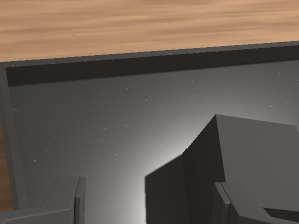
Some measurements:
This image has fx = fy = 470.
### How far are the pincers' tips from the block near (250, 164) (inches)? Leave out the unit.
3.1

